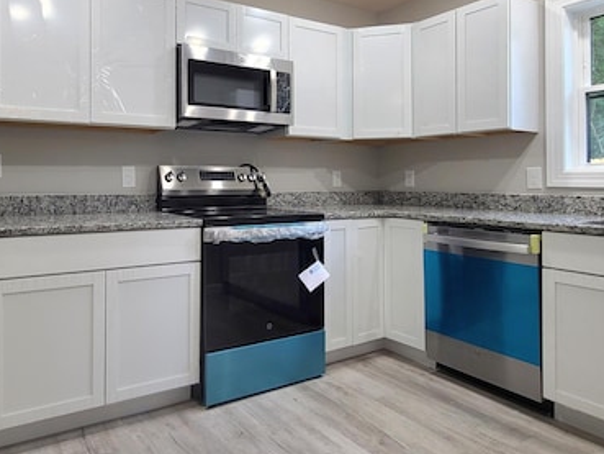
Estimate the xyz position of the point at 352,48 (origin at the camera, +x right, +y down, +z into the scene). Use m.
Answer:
(0.34, -1.27, 3.26)

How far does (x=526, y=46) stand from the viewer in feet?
9.33

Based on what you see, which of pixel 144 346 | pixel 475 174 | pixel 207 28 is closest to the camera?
pixel 144 346

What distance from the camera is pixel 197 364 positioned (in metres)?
2.28

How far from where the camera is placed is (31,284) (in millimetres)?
1770

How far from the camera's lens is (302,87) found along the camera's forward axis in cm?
301

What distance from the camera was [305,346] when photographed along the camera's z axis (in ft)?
8.69

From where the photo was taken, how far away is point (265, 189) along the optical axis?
9.97 ft

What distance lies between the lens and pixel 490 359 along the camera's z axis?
2.62 meters

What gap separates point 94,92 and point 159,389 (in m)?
1.47

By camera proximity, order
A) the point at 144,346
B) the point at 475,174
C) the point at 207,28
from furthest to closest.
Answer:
the point at 475,174, the point at 207,28, the point at 144,346

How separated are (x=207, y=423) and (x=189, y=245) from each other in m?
0.80

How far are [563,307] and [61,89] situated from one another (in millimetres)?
2529

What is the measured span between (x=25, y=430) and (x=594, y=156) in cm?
323

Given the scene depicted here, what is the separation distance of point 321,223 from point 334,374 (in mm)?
864

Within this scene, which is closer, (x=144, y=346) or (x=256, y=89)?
(x=144, y=346)

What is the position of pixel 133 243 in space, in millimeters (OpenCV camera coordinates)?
(-771, 71, 2015)

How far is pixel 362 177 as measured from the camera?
3.83m

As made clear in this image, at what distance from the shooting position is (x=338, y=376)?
2782 mm

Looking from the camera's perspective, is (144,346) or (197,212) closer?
(144,346)

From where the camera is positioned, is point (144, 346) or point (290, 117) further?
point (290, 117)

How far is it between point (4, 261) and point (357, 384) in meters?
1.90

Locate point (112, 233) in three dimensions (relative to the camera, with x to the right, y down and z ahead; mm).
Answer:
(-846, 27, 1950)
